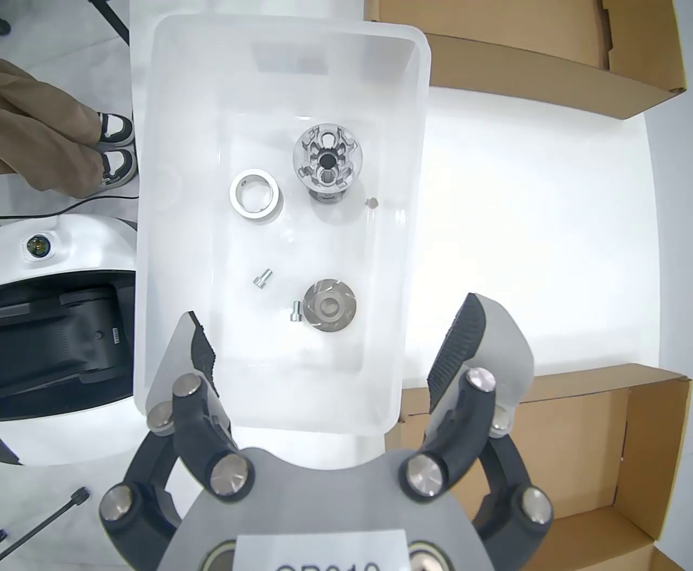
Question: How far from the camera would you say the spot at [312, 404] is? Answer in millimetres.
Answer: The depth is 230 millimetres.

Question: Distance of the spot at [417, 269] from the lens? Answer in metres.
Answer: It's 0.281 metres away.

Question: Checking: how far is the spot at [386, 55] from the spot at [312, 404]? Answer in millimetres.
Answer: My estimate is 289 millimetres.

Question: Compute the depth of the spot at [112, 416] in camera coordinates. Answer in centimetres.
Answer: The depth is 55.6 centimetres.

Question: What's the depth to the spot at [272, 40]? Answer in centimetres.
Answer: Estimated at 18.5 centimetres.

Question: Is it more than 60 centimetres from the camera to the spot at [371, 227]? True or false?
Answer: false

